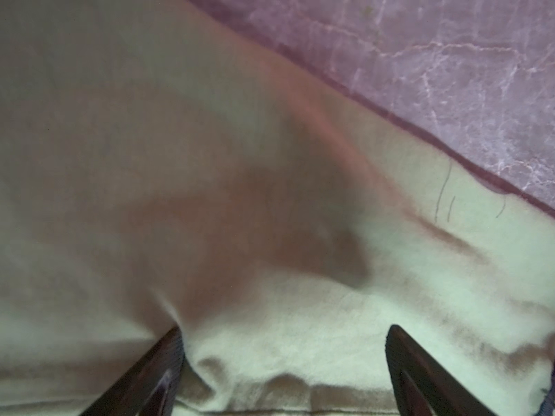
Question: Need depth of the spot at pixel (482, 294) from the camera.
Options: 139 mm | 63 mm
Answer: 139 mm

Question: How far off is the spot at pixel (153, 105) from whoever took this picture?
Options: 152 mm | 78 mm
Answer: 78 mm

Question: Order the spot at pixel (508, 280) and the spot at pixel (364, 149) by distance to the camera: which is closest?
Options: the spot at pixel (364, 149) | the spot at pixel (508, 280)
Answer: the spot at pixel (364, 149)

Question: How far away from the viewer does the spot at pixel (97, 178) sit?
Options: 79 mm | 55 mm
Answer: 79 mm

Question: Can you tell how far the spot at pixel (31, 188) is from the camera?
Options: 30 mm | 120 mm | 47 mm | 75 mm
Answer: 75 mm

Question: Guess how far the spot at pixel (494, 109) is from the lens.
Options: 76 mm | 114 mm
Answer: 114 mm

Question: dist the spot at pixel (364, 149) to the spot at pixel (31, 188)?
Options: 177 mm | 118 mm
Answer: 118 mm

